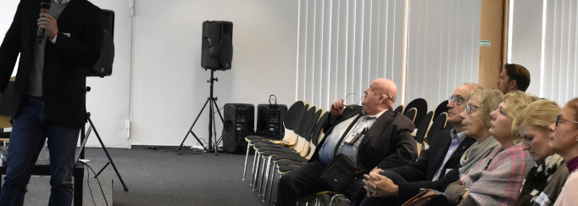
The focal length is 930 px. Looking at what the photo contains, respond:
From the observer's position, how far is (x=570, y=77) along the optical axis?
13214 millimetres

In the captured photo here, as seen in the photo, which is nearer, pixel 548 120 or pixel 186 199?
pixel 548 120

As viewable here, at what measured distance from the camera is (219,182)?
9.46 metres

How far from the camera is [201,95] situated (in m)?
13.0

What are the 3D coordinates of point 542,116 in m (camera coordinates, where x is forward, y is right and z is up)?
(3.13, 0.87, -0.05)

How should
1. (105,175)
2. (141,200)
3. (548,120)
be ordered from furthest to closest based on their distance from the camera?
(105,175)
(141,200)
(548,120)

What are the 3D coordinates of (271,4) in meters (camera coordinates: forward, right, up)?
(12.99, -0.24, 1.36)

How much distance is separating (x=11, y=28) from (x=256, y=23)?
8500 millimetres

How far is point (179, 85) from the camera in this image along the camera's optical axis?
12994 millimetres

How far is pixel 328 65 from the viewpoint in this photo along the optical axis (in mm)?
12819

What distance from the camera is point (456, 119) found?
4.69m

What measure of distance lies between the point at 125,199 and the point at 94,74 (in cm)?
285

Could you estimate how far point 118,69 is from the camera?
12891 mm

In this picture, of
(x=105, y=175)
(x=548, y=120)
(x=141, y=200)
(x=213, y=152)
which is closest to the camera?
(x=548, y=120)

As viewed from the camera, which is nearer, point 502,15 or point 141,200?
point 141,200

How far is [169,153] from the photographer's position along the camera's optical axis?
12411mm

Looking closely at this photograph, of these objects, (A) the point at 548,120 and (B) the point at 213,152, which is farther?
(B) the point at 213,152

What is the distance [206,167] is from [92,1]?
314 centimetres

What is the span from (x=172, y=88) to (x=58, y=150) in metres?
8.40

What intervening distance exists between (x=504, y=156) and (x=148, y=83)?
32.0 feet

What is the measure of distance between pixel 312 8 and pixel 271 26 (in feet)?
2.18

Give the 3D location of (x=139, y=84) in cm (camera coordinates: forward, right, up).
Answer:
(1295, -203, 25)

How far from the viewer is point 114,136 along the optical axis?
12904 mm
